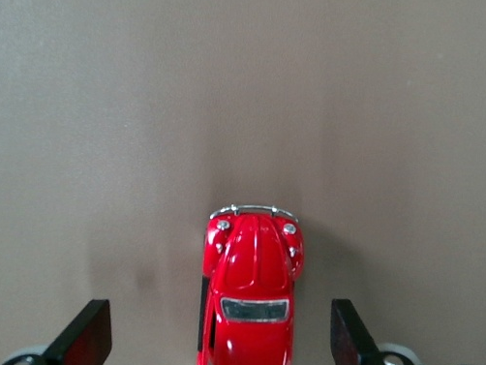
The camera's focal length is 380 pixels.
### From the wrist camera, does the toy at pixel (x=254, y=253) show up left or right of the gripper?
Right.

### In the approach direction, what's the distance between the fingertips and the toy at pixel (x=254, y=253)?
12 mm.

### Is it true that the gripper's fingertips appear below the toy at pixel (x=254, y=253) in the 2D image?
Yes.

